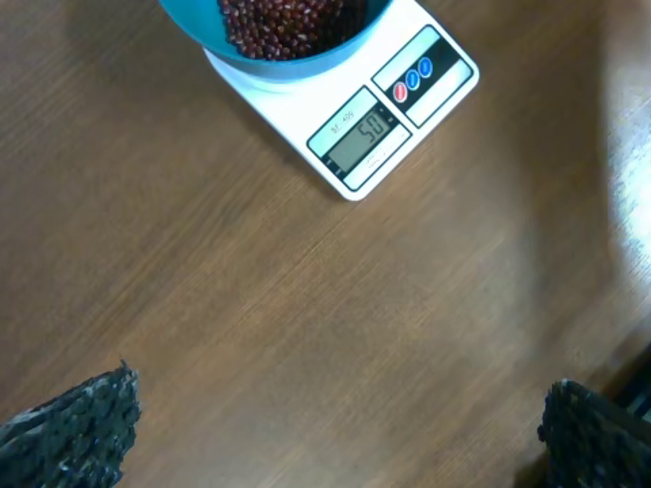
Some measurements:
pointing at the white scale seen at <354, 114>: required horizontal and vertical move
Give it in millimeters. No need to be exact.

5 right, 11 up

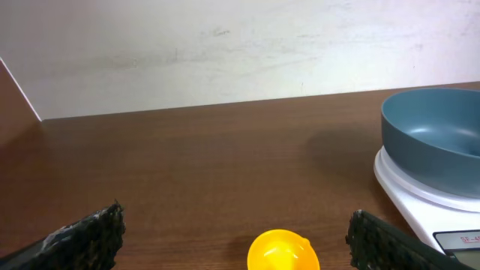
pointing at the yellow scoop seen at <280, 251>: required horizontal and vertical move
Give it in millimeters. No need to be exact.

40 right, 133 down

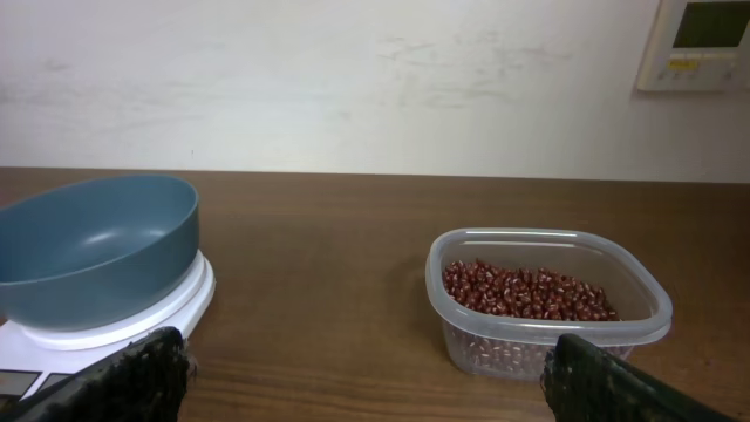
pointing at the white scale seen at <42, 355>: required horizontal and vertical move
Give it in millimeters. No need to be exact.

249 left, 147 down

